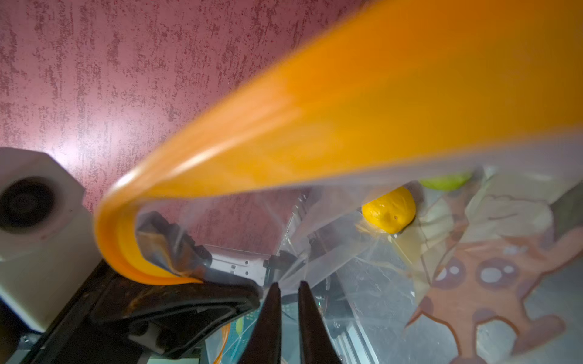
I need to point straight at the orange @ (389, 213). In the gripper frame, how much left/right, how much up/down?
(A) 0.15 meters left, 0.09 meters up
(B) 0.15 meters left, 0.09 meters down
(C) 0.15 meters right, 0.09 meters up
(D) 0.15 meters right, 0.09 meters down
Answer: (D) 0.15 meters right, 0.09 meters down
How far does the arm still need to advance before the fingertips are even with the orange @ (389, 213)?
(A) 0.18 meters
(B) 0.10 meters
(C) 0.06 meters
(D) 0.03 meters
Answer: (A) 0.18 meters
